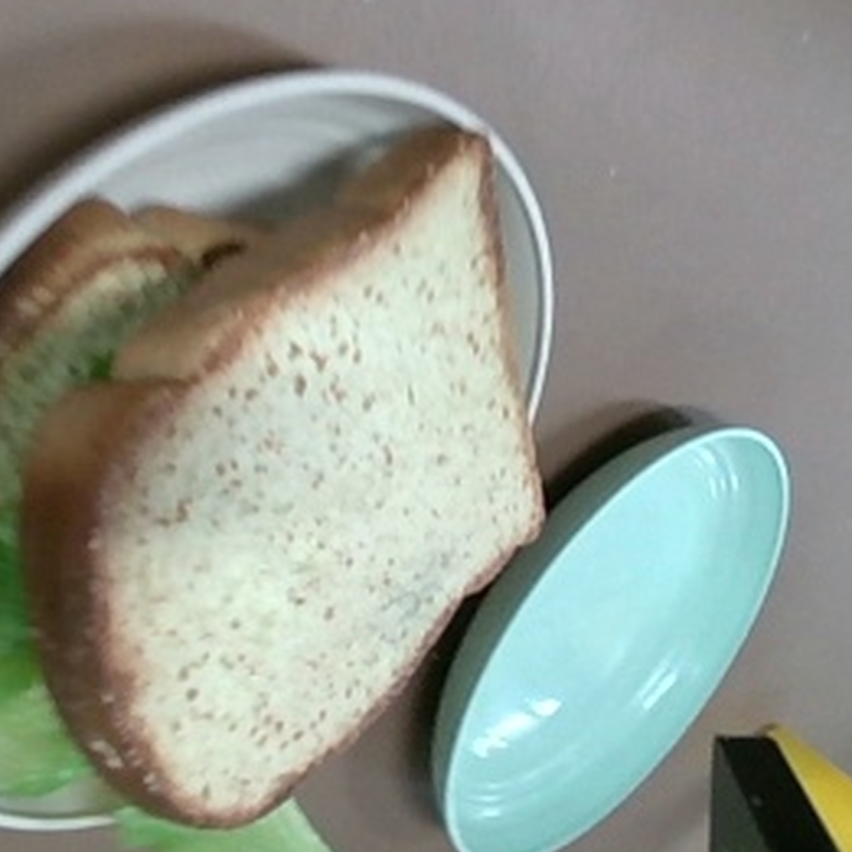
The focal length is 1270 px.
From this photo, how wide is the slice near <262, 517>, in cm? Just the number. 13.0
What distance is the slice near <262, 517> from the camera at, in cm? Just the number. 26.5
Measure the straight-line distance from the slice near <262, 517> to the blue plate near <602, 638>. Measure in cm. Just the number. 29.7
